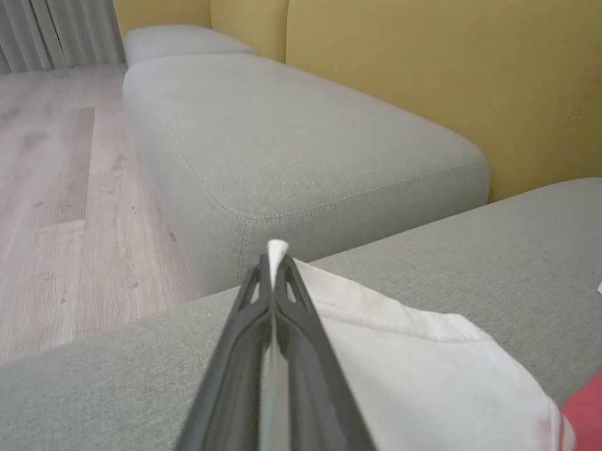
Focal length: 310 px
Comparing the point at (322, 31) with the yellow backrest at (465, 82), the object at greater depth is the point at (322, 31).
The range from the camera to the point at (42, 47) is 235.7 cm.
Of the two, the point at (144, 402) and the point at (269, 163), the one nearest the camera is the point at (144, 402).
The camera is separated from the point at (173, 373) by 18.3 cm.
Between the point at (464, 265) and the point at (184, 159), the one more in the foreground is the point at (464, 265).
